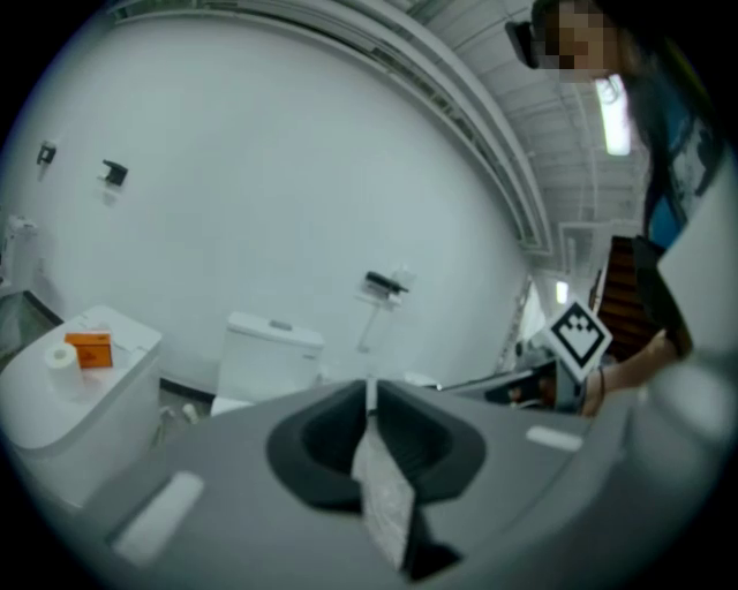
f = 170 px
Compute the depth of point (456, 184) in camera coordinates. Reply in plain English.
From where the picture was taken, point (456, 184) is about 132.2 cm away.
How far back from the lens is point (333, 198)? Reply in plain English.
The range from the camera to point (333, 198) is 88.9 cm.
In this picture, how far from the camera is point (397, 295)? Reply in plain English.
The depth of point (397, 295) is 120.6 cm.
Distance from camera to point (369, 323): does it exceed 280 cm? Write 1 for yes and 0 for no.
0
